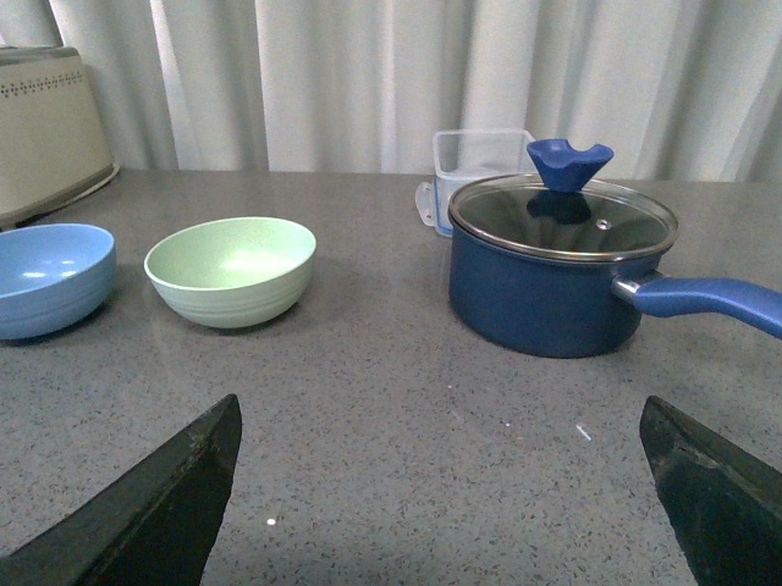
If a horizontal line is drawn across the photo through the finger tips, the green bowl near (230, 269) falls above it.
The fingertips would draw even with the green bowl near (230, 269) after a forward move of 0.328 m.
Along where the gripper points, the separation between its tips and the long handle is 0.156 m.
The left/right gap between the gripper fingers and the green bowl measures 0.159 m to the left.
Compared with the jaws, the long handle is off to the right.
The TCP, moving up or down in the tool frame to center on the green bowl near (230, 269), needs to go 0.132 m down.
